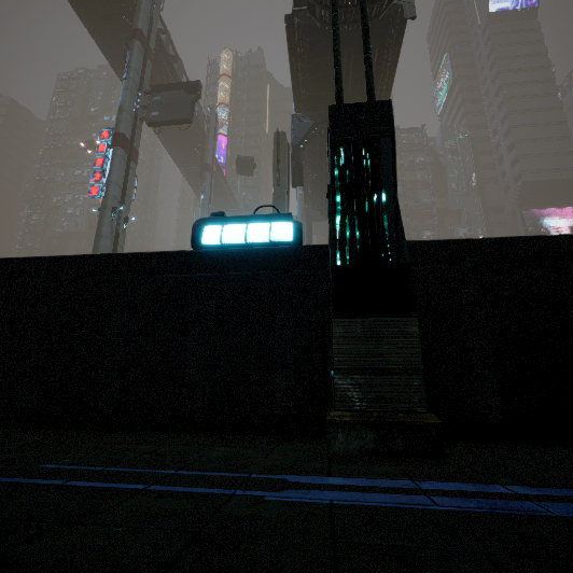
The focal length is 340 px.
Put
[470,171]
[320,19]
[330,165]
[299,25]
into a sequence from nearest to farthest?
[330,165] < [320,19] < [299,25] < [470,171]

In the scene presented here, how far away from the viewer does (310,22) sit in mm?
16393

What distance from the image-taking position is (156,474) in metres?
1.80

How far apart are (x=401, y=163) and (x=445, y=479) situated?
2678 inches

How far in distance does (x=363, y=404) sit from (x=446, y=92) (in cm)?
9223

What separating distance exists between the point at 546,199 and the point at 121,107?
64.1 m

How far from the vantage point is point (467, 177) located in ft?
206

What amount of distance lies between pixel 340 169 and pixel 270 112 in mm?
81112

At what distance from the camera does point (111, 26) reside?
28.1 metres

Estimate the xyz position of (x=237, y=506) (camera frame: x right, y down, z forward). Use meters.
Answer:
(-0.19, 0.85, 1.33)

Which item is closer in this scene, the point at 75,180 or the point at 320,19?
the point at 320,19

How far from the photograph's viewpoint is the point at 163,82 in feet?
109

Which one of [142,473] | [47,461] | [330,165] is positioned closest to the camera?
[142,473]

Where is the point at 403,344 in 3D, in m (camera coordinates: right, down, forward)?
(0.87, 0.43, 2.60)

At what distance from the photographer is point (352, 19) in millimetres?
14590

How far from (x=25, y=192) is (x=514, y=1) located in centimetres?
10506

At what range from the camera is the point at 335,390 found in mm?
2555

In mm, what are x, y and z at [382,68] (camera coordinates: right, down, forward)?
(5189, -11791, 18762)

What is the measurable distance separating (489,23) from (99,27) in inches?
2853

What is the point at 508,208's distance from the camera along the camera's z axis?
60.8 metres

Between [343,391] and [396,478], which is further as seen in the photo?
[343,391]

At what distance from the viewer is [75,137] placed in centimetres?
7786
